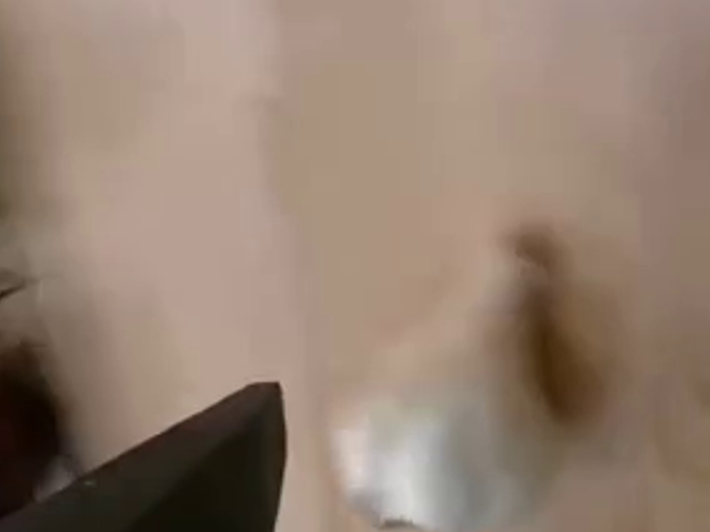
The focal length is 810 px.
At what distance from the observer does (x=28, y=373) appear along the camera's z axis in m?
0.322

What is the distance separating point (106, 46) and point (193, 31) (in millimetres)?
38

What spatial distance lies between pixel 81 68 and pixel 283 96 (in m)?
0.083

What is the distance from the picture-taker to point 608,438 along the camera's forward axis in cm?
18.3

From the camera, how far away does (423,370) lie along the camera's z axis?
17.2cm

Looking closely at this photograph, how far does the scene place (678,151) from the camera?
0.490 feet

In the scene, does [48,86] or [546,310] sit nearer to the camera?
[546,310]

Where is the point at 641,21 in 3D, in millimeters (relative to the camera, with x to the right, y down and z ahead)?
(53, -45, 146)

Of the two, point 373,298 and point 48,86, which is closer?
point 373,298

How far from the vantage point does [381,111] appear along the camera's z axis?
0.628 ft

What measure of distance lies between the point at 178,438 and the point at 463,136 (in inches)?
4.28

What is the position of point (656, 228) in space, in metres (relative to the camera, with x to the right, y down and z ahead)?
(0.061, -0.008, 0.158)

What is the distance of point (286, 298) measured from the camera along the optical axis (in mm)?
236

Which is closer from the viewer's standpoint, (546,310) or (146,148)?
(546,310)

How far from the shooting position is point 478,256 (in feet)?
0.617

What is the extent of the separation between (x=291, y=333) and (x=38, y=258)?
124mm

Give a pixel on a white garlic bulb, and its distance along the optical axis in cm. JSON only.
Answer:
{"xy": [446, 435], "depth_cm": 16.4}

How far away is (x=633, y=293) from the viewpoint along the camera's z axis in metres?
0.166
